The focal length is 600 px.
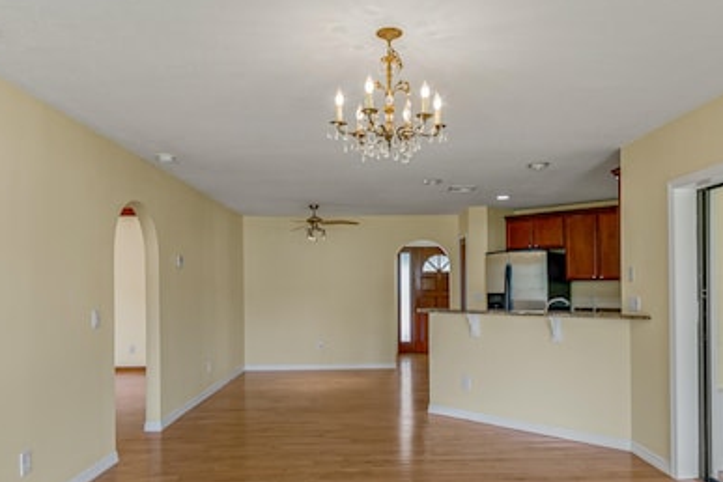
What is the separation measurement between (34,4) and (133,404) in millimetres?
5225

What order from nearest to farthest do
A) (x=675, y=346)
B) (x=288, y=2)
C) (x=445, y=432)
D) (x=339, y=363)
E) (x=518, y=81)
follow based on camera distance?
(x=288, y=2), (x=518, y=81), (x=675, y=346), (x=445, y=432), (x=339, y=363)

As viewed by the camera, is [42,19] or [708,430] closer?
[42,19]

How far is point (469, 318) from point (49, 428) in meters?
3.63

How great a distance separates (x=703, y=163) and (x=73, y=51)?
3451 mm

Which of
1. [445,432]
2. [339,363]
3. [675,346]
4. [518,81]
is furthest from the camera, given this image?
[339,363]

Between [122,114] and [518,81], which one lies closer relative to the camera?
[518,81]

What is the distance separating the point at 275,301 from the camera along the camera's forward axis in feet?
30.6

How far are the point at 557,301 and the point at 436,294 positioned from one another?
12.6 feet

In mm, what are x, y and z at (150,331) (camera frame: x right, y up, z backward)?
(-1888, -829, -5465)

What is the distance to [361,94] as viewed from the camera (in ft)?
11.3

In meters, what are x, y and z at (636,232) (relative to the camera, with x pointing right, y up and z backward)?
(2.09, 0.06, -4.48)

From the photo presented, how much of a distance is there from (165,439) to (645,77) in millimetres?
4494

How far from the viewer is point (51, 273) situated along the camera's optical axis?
3676 millimetres

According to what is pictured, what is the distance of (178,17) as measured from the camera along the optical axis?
2533 millimetres

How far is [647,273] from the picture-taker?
4.28 meters

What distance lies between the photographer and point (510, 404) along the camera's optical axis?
531 cm

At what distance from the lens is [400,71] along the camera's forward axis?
122 inches

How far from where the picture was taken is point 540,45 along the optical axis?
2.74 m

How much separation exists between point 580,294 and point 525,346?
104 inches

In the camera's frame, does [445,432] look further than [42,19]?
Yes

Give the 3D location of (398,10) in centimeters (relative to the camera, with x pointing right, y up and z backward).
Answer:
(15, 89, -244)

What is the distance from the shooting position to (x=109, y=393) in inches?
174
